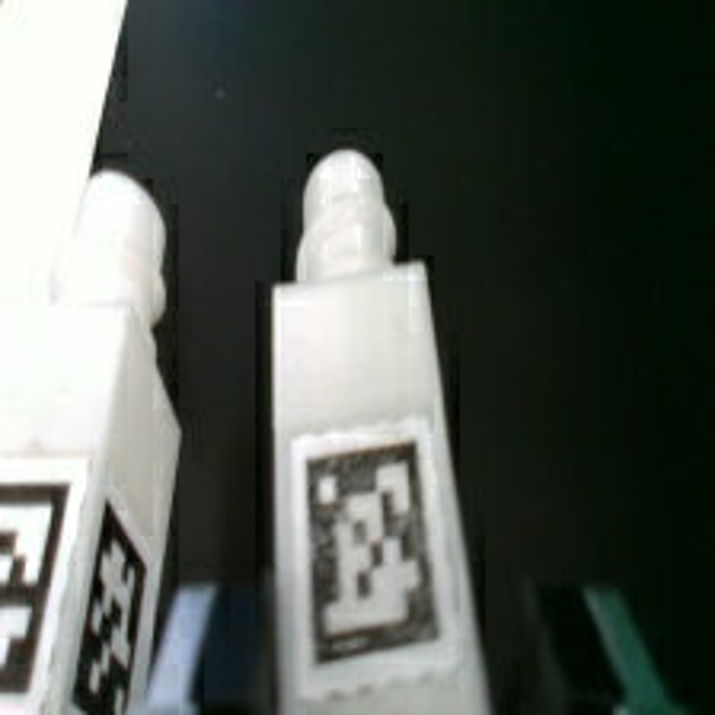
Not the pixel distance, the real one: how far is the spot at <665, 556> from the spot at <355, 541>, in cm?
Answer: 7.4 centimetres
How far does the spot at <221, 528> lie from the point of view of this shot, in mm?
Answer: 114 millimetres
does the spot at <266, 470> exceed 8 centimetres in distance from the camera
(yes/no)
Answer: Yes
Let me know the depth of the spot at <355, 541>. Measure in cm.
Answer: 7.9 centimetres
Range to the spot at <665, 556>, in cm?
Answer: 11.0 centimetres
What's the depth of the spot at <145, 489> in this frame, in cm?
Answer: 10.2 centimetres
